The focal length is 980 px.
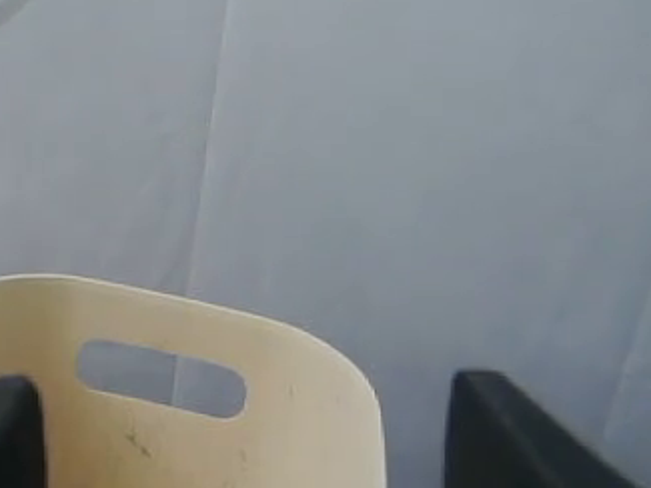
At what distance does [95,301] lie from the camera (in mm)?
410

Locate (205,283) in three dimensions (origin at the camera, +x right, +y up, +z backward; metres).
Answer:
(-0.067, -0.022, -0.547)

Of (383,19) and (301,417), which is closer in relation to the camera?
(301,417)

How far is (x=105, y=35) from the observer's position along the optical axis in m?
0.49

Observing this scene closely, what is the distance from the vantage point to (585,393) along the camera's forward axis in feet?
1.86

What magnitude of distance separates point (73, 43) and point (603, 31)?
0.26 meters

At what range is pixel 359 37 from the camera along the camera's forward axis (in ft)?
1.59

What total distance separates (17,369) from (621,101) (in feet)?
1.02

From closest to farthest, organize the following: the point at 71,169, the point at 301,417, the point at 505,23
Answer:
the point at 301,417 → the point at 505,23 → the point at 71,169

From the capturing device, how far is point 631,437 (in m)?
0.58

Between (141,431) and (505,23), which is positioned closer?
(141,431)

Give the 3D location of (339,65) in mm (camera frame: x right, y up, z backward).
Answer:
(7, 90, -491)

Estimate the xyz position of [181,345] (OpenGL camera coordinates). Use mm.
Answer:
(-61, -42, -414)

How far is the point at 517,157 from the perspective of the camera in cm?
50.9

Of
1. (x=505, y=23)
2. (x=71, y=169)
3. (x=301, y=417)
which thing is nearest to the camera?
(x=301, y=417)

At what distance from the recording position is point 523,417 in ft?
0.34

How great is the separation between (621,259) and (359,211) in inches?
5.43

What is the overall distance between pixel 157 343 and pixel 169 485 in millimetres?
65

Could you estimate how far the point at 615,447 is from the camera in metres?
0.58

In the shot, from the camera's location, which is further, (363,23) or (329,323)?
(329,323)

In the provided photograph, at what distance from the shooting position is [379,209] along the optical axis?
1.718 ft

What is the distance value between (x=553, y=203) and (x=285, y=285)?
0.15m

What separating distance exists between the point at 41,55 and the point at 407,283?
0.23m
